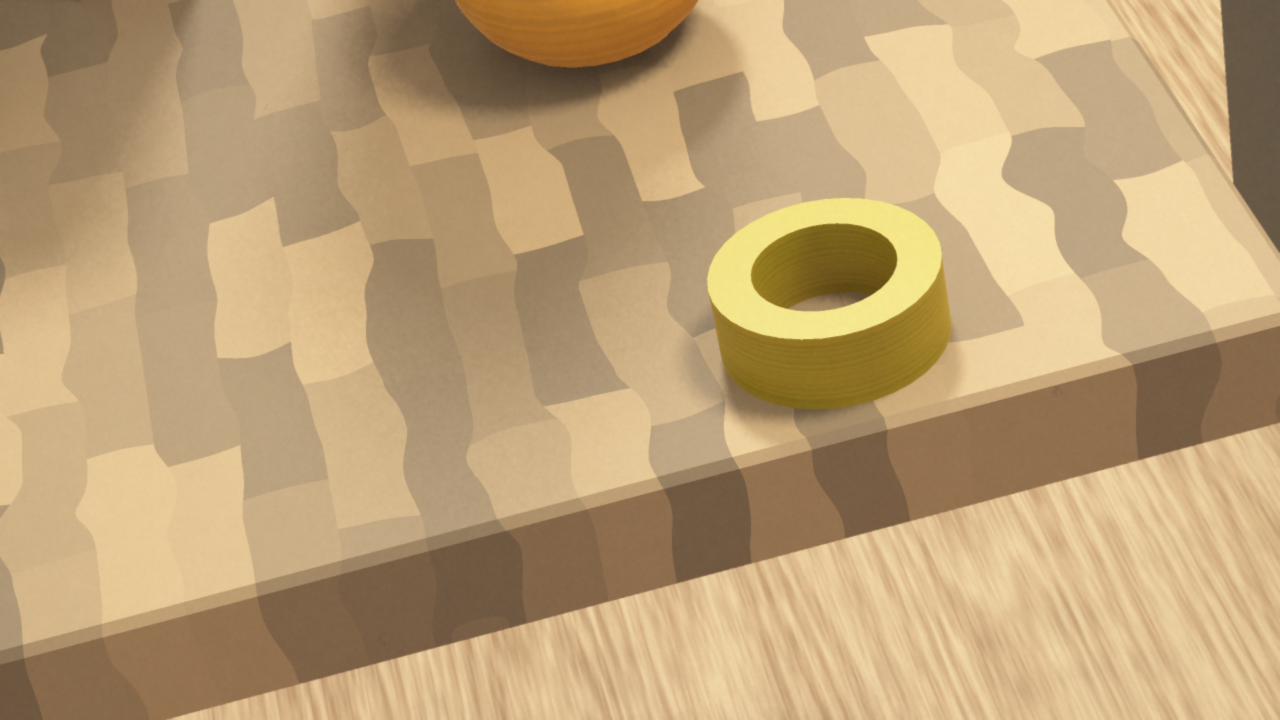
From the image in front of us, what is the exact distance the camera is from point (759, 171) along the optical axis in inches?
29.43

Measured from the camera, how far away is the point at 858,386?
26.30 inches

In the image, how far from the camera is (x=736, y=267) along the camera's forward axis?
2.248ft

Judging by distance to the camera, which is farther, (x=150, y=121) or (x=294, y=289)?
(x=150, y=121)

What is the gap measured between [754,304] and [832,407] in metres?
0.028

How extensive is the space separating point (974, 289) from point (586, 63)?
136 mm

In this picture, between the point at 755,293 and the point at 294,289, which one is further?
the point at 294,289

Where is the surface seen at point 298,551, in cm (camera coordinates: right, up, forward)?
(-7.2, -4.0, 66.4)

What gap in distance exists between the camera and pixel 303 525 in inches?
26.40

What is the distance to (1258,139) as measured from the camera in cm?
170.7

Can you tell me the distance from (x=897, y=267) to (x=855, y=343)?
24 mm

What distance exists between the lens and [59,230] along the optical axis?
780mm

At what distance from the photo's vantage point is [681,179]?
2.462 ft

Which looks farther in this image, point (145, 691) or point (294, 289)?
point (294, 289)

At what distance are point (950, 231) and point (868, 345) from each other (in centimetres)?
6.3

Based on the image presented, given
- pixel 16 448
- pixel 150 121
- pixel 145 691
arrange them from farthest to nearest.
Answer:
pixel 150 121, pixel 16 448, pixel 145 691

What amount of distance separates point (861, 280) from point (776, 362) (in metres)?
0.042

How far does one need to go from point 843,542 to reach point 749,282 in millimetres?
1104

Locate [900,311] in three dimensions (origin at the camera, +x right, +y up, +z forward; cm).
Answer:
(5.5, 1.0, 66.3)

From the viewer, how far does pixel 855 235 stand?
692 mm

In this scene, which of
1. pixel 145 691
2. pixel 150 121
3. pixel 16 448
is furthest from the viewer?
pixel 150 121

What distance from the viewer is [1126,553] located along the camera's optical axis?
1.726 m

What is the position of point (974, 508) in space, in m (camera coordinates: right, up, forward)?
(0.189, -0.084, 1.777)
